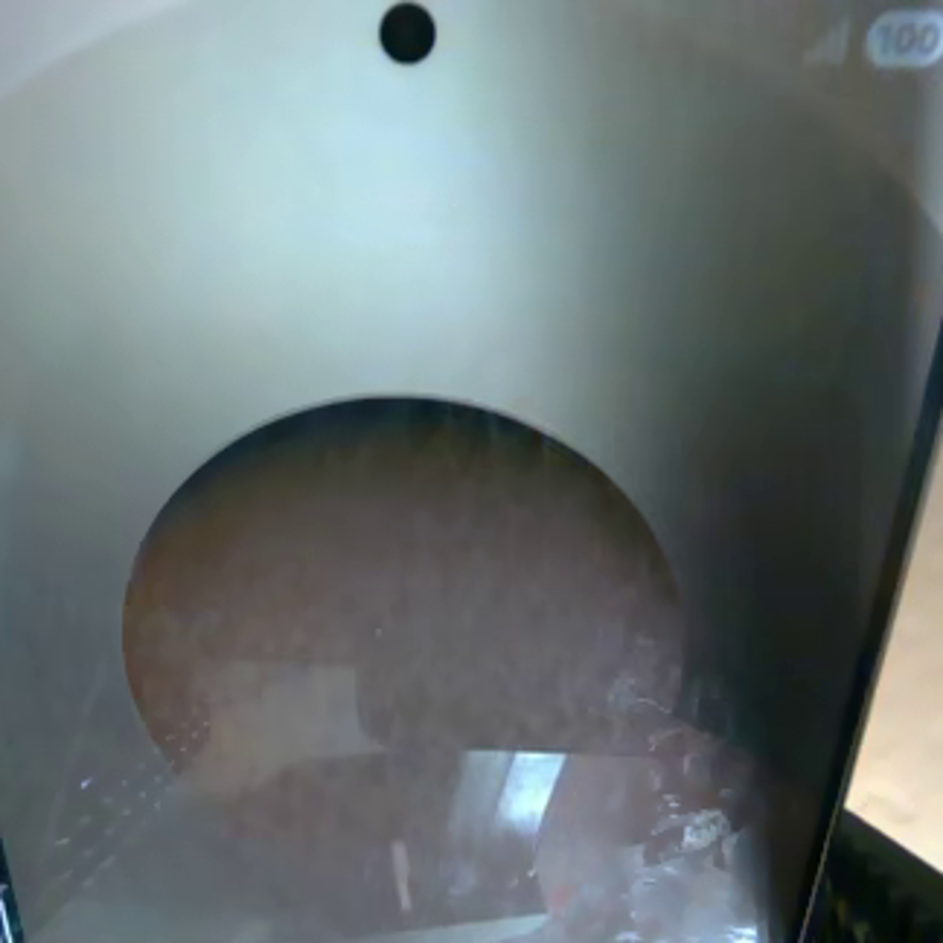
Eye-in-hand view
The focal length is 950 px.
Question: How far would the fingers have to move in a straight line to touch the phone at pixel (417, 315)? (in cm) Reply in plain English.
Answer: approx 5.4 cm

